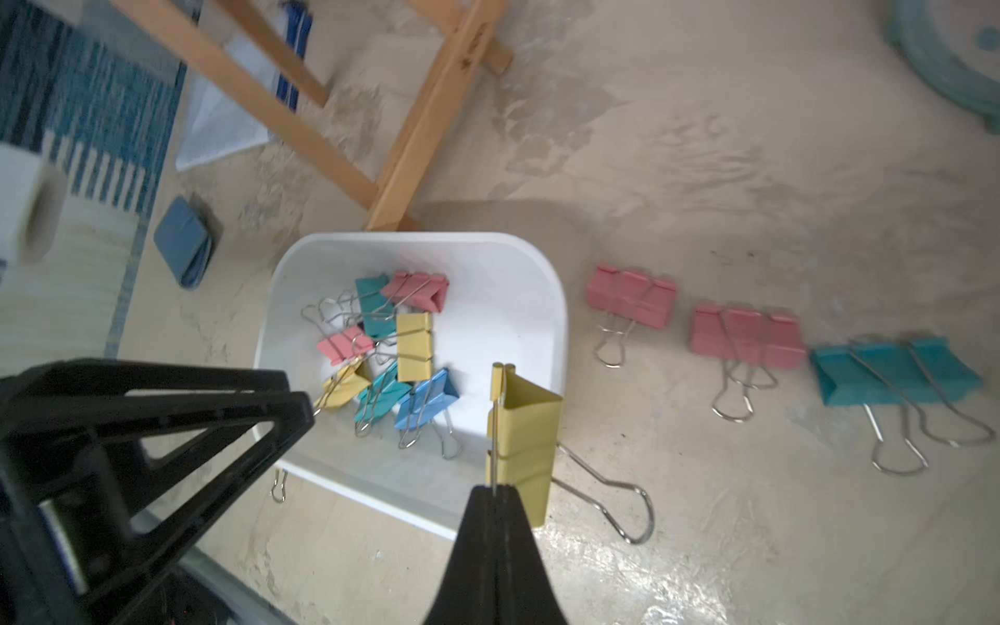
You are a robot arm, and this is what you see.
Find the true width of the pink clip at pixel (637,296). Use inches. 1.2 in
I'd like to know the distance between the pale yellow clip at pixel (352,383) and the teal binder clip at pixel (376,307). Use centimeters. 6.4 cm
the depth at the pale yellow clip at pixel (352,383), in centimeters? 30.0 cm
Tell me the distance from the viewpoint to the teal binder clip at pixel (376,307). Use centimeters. 30.2 cm
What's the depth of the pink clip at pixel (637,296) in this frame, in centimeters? 22.0 cm
